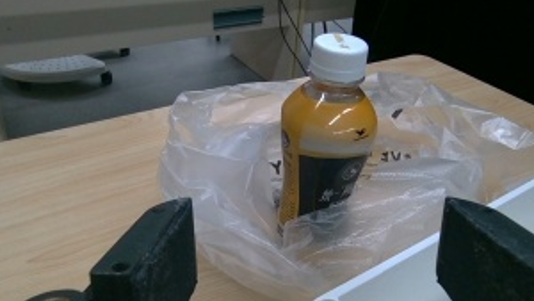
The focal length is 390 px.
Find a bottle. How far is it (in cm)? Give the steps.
Location: (328, 116)
Opposite edges: (281, 132), (375, 135)
Span in the image = √((375 - 281)² + (135 - 132)²) = 94 px
Physical span ≈ 5.4 cm
Depth = focal length × physical span / span in the image = 390 × 5.4 / 94 = 22.4 cm
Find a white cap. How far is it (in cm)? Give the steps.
Location: (339, 50)
Opposite edges: (313, 54), (366, 61)
Span in the image = √((366 - 313)² + (61 - 54)²) = 53 px
Physical span ≈ 2.8 cm
Depth = focal length × physical span / span in the image = 390 × 2.8 / 53 = 20.6 cm
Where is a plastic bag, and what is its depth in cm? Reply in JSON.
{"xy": [445, 143], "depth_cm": 36.9}
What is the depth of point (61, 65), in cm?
166.4
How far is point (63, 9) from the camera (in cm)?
117.1
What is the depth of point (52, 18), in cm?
116.8
